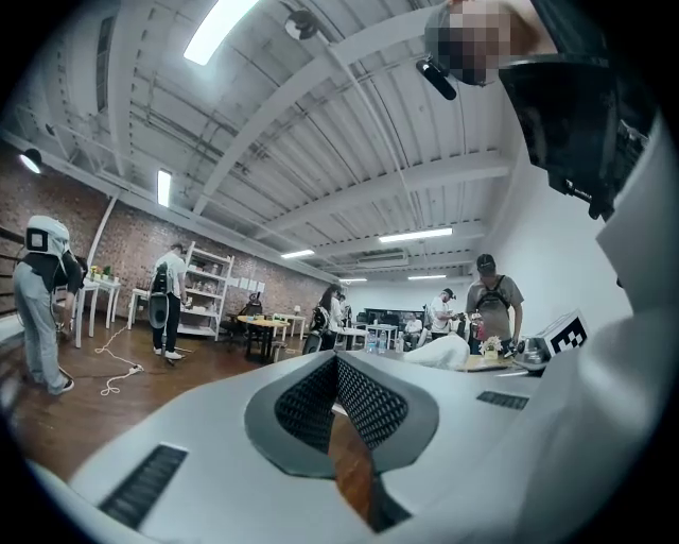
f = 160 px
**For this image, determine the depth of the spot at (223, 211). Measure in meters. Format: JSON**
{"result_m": 3.42}

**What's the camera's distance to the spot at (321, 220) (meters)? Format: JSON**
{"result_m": 3.65}

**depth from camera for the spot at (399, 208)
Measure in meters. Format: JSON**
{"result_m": 2.88}

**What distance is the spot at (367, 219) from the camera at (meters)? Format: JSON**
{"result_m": 3.40}

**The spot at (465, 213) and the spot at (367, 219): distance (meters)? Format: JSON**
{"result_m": 2.05}

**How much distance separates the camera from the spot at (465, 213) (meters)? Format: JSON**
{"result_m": 2.61}

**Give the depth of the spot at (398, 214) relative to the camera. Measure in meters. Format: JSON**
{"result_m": 3.05}

